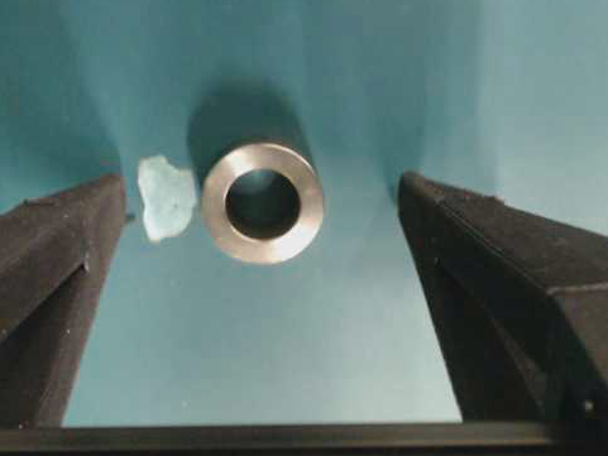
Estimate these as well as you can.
Tell me the width of the washer @ <262, 202> in the real world. In inches, please. Answer: 0.9 in
Would the tape scrap @ <161, 196> go between two walls 1 in apart? Write 1 for yes and 0 for no. Answer: 1
Estimate the distance between the camera and the tape scrap @ <161, 196>. In inches, please. Answer: 5.8 in
wondering how long the tape scrap @ <161, 196> is
In inches, please. Answer: 0.6 in
Distance of the washer @ <262, 202> relative to the mat @ <504, 5> (inches)? Answer: 2.2 in
